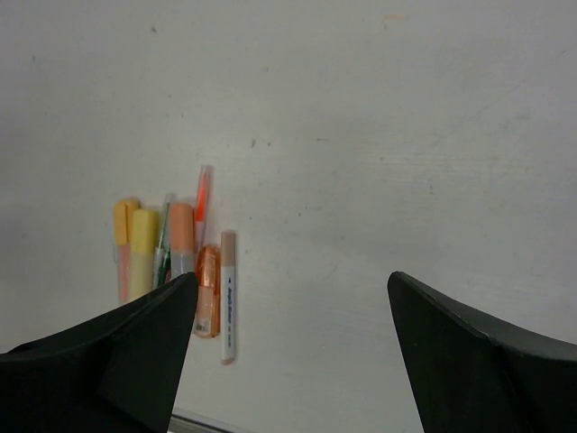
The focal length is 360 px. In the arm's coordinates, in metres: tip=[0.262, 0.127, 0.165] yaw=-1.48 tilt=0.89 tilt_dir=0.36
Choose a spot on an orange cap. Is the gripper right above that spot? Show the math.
Orange cap: at (181, 216)
Spot straight below the gripper: (351, 238)
Offset right in the picture ≈ -0.146 m
Offset up in the picture ≈ 0.017 m
Picture right, in the arm's axes = (cos(yaw), sin(yaw)) = (cos(-1.48), sin(-1.48)) = (0.091, -0.996)
Picture up, in the arm's axes = (-sin(yaw), cos(yaw)) = (0.996, 0.091)
Move = offset right × picture right + offset up × picture up = -0.146 × (0.091, -0.996) + 0.017 × (0.996, 0.091) = (0.004, 0.147) m
Goal = tip + move = (0.262, 0.127) + (0.004, 0.147) = (0.266, 0.274) m
Length of the move = √(0.004² + 0.147²) = 0.147 m
Lined up (within 0.02 m)? 0.147 ≥ 0.02, so no
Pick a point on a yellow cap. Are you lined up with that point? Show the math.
Yellow cap: at (124, 207)
Spot straight below the gripper: (351, 238)
Offset right in the picture ≈ -0.217 m
Offset up in the picture ≈ 0.025 m
Picture right, in the arm's axes = (cos(yaw), sin(yaw)) = (cos(-1.48), sin(-1.48)) = (0.091, -0.996)
Picture up, in the arm's axes = (-sin(yaw), cos(yaw)) = (0.996, 0.091)
Move = offset right × picture right + offset up × picture up = -0.217 × (0.091, -0.996) + 0.025 × (0.996, 0.091) = (0.005, 0.218) m
Goal = tip + move = (0.262, 0.127) + (0.005, 0.218) = (0.267, 0.345) m
Length of the move = √(0.005² + 0.218²) = 0.218 m
Lined up (within 0.02 m)? 0.218 ≥ 0.02, so no
